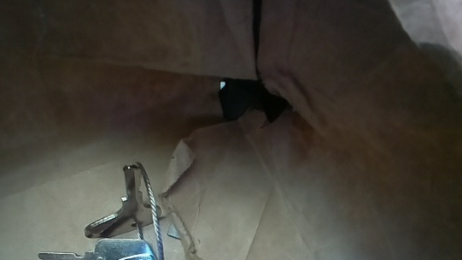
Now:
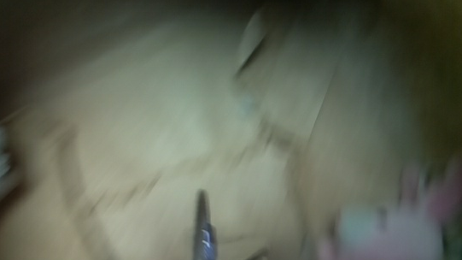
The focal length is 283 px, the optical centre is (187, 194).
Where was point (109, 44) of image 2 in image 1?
[29, 134]
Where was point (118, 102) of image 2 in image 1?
[30, 197]
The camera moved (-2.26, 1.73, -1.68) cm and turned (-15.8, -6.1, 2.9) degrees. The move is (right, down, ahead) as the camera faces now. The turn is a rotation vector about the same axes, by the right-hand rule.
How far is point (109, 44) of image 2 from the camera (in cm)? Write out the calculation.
Match in image 1: (29, 134)
Lens distortion: small
With the camera's turn undone = (29, 134) rotated by (15.8, 6.1, -2.9) degrees = (49, 59)
Shift in x = 49 − 109 = -60 px
Pixels from centre = 49 − 187 = -138 px
Depth = (focal length × move right − pixels from centre × move ahead) ÷ shift = (283 × (-2.26) − (-138) × (-1.68)) ÷ (-60) = (-639.58 − 231.84) ÷ (-60) = -871.42 ÷ (-60) = 14.5 cm
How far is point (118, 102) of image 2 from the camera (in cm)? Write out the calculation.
Match in image 1: (30, 197)
Lens distortion: small
With the camera's turn undone = (30, 197) rotated by (15.8, 6.1, -2.9) degrees = (62, 126)
Shift in x = 62 − 118 = -56 px
Pixels from centre = 62 − 187 = -125 px
Depth = (focal length × move right − pixels from centre × move ahead) ÷ shift = (283 × (-2.26) − (-125) × (-1.68)) ÷ (-56) = (-639.58 − 210) ÷ (-56) = -849.58 ÷ (-56) = 15.2 cm
